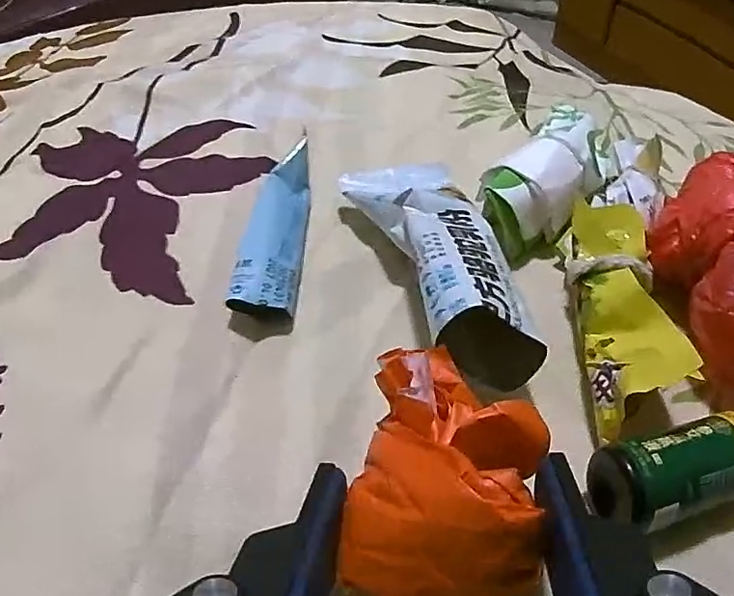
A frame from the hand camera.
Between the spot at column 39, row 201 and the spot at column 316, row 14, the one more in the foreground is the spot at column 39, row 201.
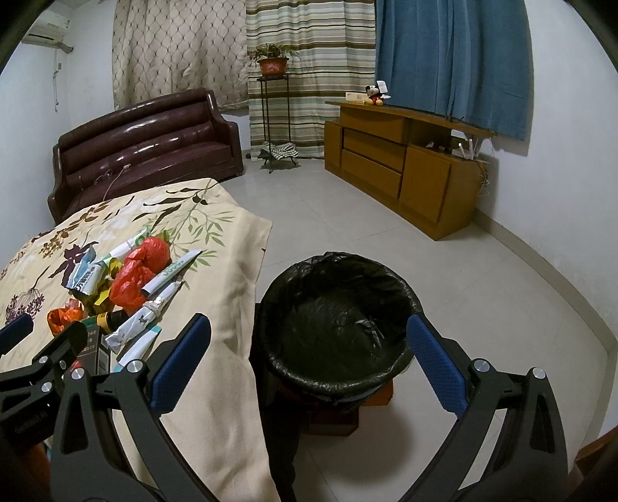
Between the spot at column 220, row 383 and the spot at column 289, row 228, the one more in the foreground is the spot at column 220, row 383.
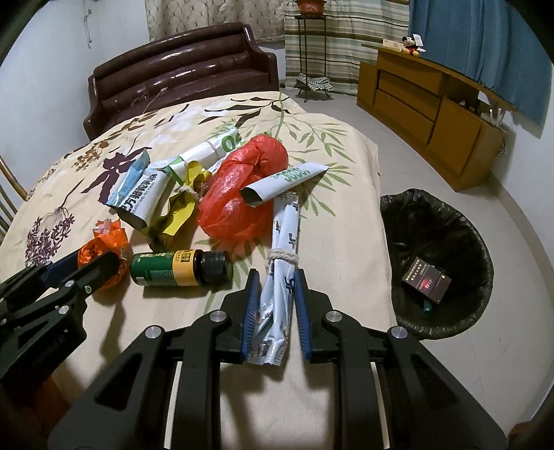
Between the spot at column 366, row 308 and the spot at column 352, row 74, the one more in the foreground is the spot at column 366, row 308.
